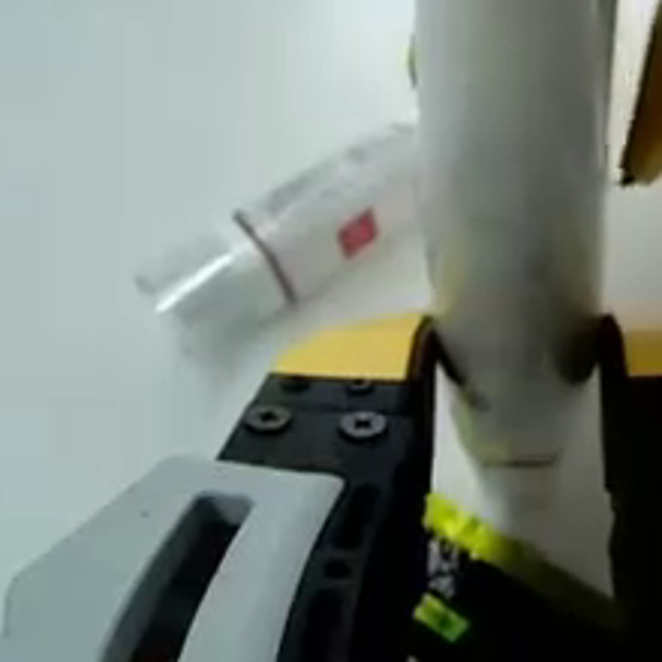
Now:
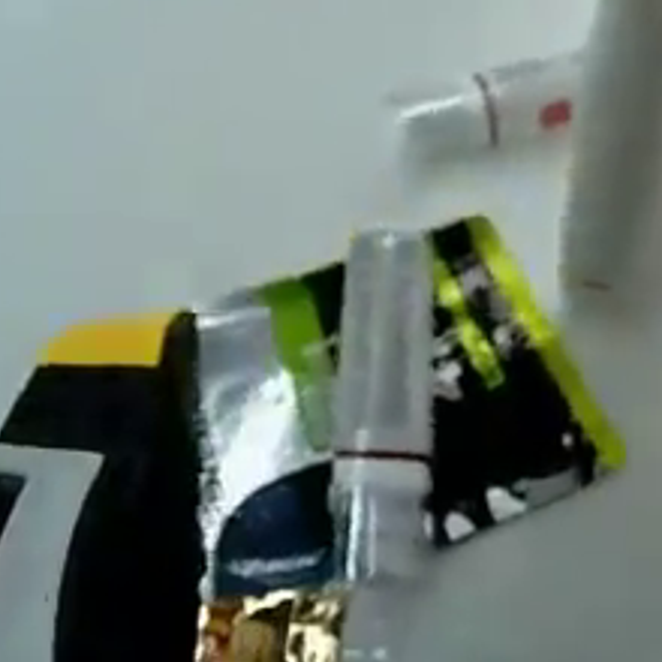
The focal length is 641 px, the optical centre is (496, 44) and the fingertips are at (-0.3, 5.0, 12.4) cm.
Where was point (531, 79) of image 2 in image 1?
[307, 199]
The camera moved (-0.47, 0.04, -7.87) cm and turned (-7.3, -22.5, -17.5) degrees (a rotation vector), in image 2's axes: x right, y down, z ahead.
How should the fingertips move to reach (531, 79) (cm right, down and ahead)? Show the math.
Same point in image 1: (307, 199)
Lens distortion: too large to triangulate
Depth ≈ 28.4 cm
Right of the camera = (x − centre x) × depth / focal length = (531 − 496) × 28.4 / 641 = 1.6 cm
Down from the camera = (y − centre y) × depth / focal length = (79 − 44) × 28.4 / 641 = 1.6 cm
Offset = (right, down, depth) − fingertips = (1.6, 1.6, 28.4) − (-0.3, 5.0, 12.4) = (1.9, -3.4, 16.0) cm
Between the fingers? no
